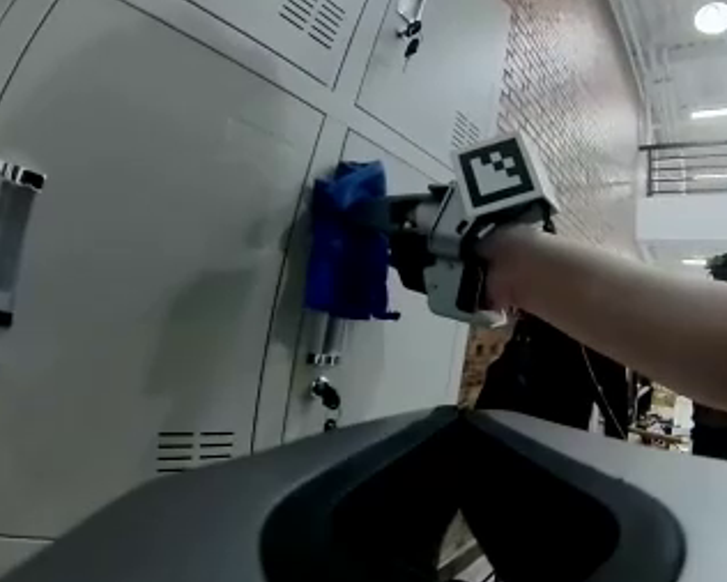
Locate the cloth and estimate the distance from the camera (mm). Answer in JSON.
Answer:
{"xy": [346, 242], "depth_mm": 340}

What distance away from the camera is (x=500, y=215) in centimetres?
24.8

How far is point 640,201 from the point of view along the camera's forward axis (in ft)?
11.174

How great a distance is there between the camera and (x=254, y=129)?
0.299 m

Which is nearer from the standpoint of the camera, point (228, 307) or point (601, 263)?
point (601, 263)

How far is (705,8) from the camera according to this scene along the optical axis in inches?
76.16

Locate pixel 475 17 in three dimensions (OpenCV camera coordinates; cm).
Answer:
(17.3, -48.6, 47.9)

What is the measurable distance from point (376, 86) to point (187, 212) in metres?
0.256

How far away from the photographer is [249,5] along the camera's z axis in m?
0.270

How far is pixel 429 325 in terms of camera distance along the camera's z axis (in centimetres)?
47.5

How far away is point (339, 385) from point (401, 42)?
1.423 feet

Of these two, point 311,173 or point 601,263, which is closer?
point 601,263

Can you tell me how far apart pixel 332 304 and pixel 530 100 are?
1.735 meters

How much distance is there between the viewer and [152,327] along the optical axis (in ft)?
0.887

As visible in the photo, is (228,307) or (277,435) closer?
(228,307)

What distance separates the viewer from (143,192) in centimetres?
25.3

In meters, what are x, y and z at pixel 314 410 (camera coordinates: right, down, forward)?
(-0.054, 0.126, 0.372)

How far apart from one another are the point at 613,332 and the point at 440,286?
144 mm
